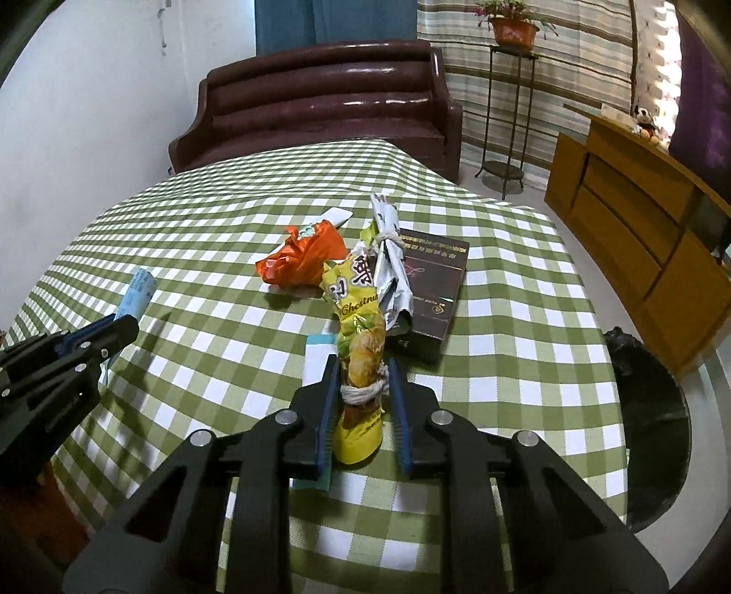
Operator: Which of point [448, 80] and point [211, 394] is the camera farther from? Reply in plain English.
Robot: When point [448, 80] and point [211, 394] are compared by camera distance, the farther is point [448, 80].
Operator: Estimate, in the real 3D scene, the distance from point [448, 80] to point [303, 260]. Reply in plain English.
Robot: The Euclidean distance from point [448, 80] to point [303, 260] measures 220.0cm.
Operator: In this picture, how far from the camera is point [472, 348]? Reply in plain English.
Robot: The camera sees point [472, 348] at a depth of 14.8cm.
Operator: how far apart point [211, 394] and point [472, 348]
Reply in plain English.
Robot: Measured point to point, point [211, 394] and point [472, 348] are 14.9cm apart.
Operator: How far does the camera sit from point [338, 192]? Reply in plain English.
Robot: Looking through the camera, point [338, 192] is about 28.8cm away.
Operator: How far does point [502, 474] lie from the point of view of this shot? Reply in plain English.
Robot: The distance between the lens and point [502, 474] is 6.0cm.
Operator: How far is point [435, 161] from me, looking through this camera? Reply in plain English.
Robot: From the look of it, point [435, 161] is 149.4cm from the camera.
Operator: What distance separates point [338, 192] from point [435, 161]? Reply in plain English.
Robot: Point [435, 161] lies at a distance from point [338, 192] of about 144.8cm.
